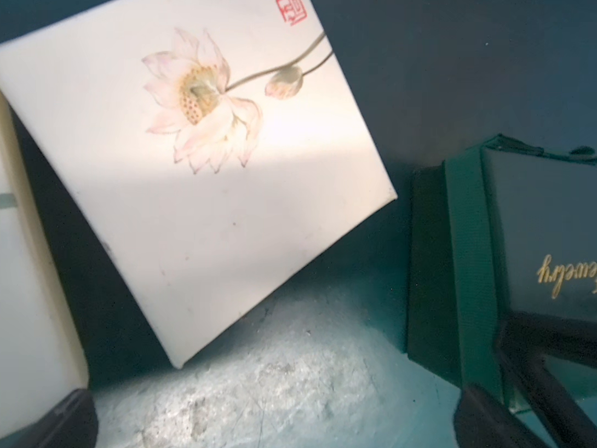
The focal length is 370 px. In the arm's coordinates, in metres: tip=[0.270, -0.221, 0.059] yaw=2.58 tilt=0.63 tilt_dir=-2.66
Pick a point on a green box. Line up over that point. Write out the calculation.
Green box: at (447, 262)
Spot straight below the gripper: (233, 328)
Error right in the image ~ 0.082 m
Error up in the image ~ 0.021 m
Image right, in the arm's axes = (cos(yaw), sin(yaw)) = (cos(2.58), sin(2.58)) = (-0.846, 0.533)
Image up, in the arm's axes = (-sin(yaw), cos(yaw)) = (-0.533, -0.846)
Move = error right * image right + error up * image up = 0.082 * (-0.846, 0.533) + 0.021 * (-0.533, -0.846) = (-0.081, 0.026) m
New position = tip + move = (0.270, -0.221) + (-0.081, 0.026) = (0.189, -0.195) m
Length of the move = sqrt((-0.081)**2 + 0.026**2) = 0.085 m
Lined up before moving (within 0.02 m)? 0.085 >= 0.02, so no
